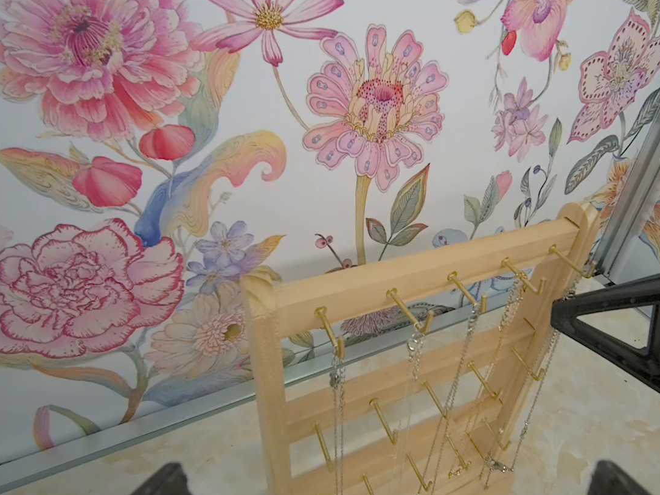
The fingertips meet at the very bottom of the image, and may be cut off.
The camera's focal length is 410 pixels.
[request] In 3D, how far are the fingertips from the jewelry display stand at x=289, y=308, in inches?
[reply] 4.5 inches
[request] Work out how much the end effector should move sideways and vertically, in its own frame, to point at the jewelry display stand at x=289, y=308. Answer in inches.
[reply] left 1.9 inches and down 0.8 inches
